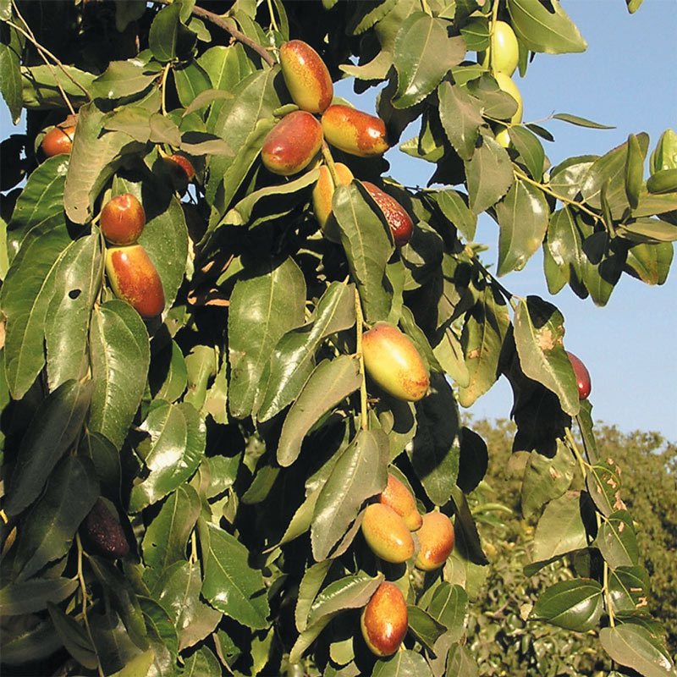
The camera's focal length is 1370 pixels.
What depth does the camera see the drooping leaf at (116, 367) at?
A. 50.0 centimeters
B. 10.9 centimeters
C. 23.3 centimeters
A. 50.0 centimeters

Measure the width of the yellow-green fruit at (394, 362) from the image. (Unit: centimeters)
1.9 centimeters.

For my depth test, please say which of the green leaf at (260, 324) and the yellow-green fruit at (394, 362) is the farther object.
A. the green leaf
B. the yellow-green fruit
A. the green leaf

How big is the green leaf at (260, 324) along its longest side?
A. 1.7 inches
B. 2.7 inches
B. 2.7 inches

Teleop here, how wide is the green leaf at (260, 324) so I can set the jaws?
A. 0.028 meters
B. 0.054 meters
A. 0.028 meters

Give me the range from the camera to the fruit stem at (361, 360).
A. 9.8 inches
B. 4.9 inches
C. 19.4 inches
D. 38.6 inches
C. 19.4 inches

